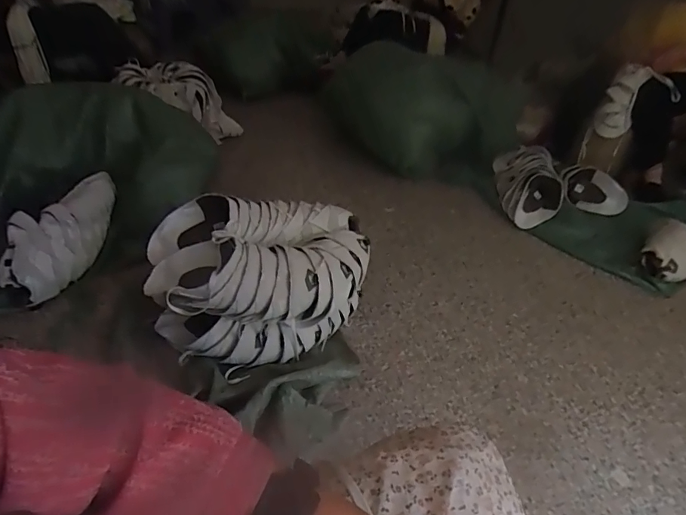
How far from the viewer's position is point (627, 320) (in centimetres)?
123.4

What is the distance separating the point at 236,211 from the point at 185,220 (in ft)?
0.488

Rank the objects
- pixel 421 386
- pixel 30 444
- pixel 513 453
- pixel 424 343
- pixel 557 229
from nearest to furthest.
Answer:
pixel 30 444 → pixel 513 453 → pixel 421 386 → pixel 424 343 → pixel 557 229

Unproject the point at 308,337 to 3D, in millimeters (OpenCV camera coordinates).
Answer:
(-75, 177, 997)

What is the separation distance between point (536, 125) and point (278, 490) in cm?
214.7

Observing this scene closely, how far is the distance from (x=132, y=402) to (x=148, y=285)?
694 mm

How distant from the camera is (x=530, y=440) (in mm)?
918

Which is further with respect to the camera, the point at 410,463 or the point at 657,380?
the point at 657,380

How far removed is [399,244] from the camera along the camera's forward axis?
1.460 metres

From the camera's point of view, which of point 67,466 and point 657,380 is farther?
point 657,380

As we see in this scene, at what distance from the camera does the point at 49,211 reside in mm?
1197

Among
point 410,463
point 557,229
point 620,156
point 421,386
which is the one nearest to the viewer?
point 410,463

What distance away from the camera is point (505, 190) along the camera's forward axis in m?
1.681

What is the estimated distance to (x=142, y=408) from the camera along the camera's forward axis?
0.987 ft

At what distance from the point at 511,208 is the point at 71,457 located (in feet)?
5.139

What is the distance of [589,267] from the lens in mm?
1411

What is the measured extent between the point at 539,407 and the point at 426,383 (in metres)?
0.249

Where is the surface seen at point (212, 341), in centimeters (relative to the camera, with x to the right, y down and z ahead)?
(-28.0, 18.0, 96.6)

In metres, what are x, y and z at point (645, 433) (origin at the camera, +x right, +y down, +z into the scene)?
(0.650, 0.378, 0.951)

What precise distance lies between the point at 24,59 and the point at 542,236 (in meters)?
2.303

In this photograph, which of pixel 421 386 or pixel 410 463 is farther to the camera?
pixel 421 386

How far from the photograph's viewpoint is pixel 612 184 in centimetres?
172.4

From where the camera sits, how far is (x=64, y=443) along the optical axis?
26.6 cm
